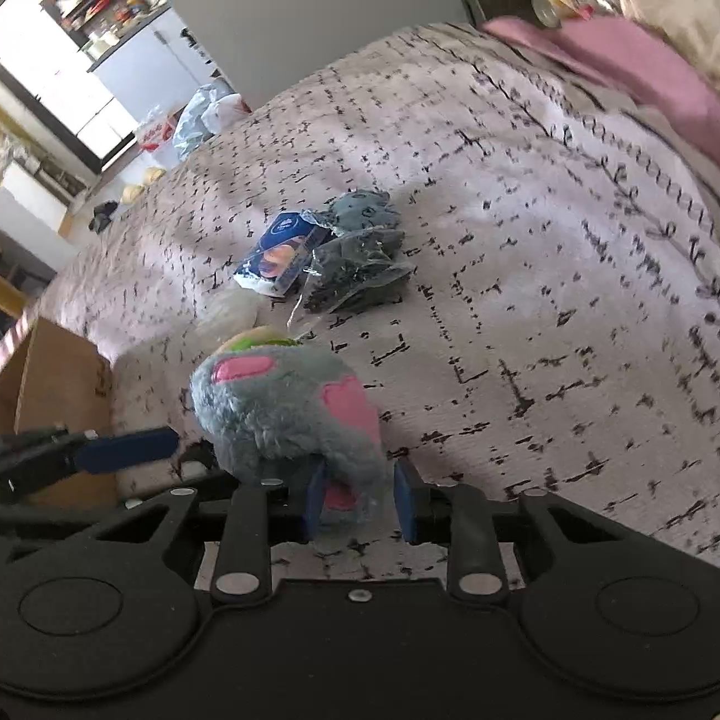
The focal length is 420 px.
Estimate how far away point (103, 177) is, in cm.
246.5
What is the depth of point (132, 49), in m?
1.62
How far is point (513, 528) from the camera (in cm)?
8.4
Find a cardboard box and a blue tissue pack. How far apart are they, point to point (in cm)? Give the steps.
Cardboard box: pixel (54, 381), depth ≈ 27.8 cm
Blue tissue pack: pixel (272, 266), depth ≈ 29.0 cm
Gap in the image plane ≈ 21.0 cm
Depth gap = 29.0 - 27.8 = 1.2 cm
Straight-line distance = √(gap in the image plane² + depth gap²) = √(21.0² + 1.2²) = 21.0 cm
